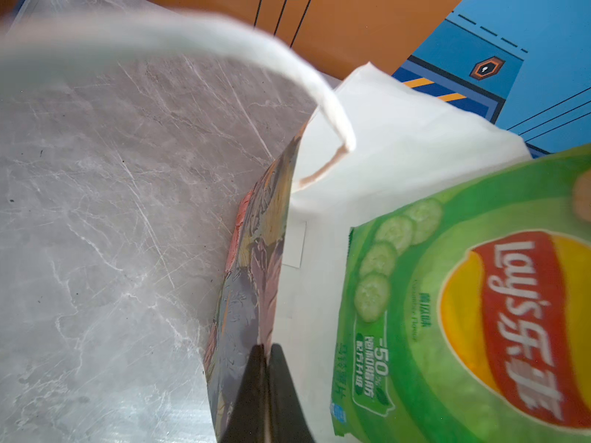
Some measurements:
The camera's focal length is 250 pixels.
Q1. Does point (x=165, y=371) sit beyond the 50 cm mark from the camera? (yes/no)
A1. No

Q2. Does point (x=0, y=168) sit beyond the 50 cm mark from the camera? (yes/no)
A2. No

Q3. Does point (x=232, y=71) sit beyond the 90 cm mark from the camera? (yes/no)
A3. No

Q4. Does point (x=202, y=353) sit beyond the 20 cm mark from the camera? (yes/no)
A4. Yes

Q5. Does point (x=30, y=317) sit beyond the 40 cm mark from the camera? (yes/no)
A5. No

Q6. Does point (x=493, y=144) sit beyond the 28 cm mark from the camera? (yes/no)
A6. No

